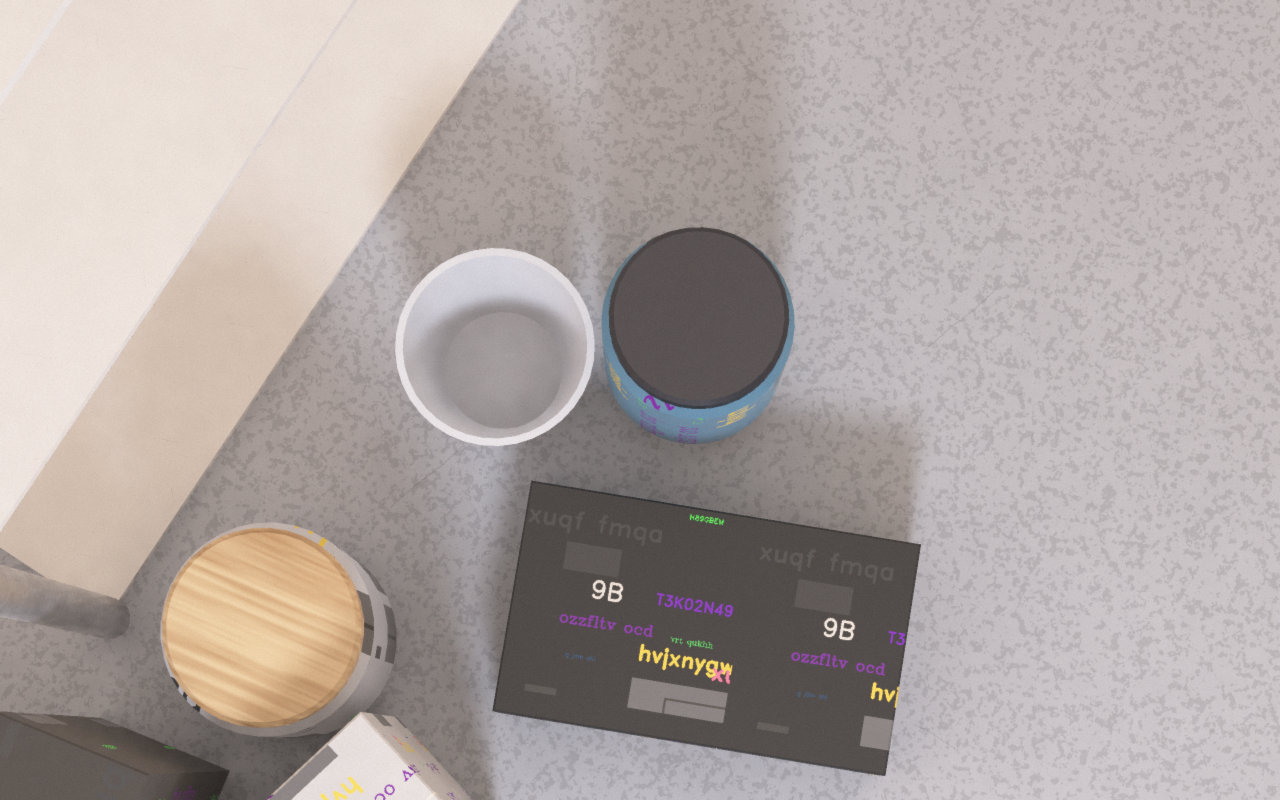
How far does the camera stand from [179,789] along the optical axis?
3.867 feet

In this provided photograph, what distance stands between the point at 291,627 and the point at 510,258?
18.1cm

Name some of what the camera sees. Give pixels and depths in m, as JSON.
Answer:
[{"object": "cup", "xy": [494, 347], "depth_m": 1.322}]

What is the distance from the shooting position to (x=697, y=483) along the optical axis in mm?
1320

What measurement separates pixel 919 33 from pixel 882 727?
0.307 meters

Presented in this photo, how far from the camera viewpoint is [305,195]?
1328 millimetres

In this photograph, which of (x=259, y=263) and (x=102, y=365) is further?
(x=259, y=263)

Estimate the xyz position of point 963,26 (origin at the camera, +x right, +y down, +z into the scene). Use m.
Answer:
(0.141, -0.163, 1.342)

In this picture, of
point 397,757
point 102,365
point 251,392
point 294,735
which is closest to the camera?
point 102,365

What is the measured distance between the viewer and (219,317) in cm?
132.2

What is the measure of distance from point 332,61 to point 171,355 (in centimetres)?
14.5

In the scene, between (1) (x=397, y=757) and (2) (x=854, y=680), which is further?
(2) (x=854, y=680)

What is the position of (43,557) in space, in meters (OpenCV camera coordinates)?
(-0.254, 0.067, 1.310)

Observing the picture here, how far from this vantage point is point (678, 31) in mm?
1342

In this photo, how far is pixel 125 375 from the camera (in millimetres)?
1319

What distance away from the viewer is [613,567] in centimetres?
125.9

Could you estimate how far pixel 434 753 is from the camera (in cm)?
130.6

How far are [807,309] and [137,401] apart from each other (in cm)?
29.0
